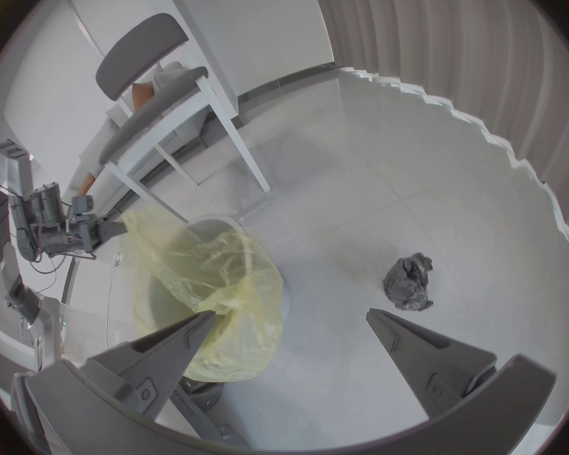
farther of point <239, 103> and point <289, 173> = point <239, 103>
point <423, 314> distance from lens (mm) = 265
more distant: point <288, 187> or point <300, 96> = point <300, 96>
